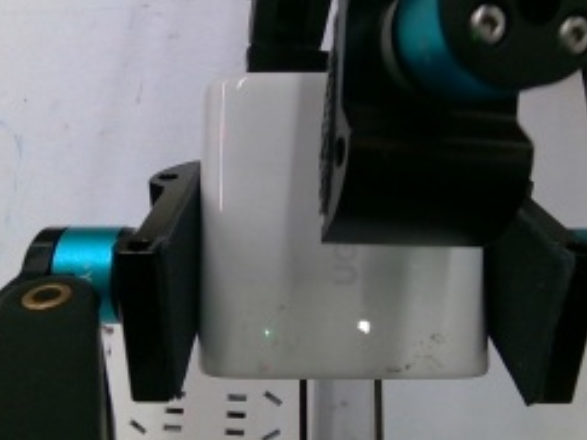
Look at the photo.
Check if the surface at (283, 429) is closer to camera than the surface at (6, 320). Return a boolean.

false

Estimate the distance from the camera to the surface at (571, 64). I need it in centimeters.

6.6 cm

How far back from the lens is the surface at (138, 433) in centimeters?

21.1 cm

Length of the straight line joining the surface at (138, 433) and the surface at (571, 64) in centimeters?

20.3 cm

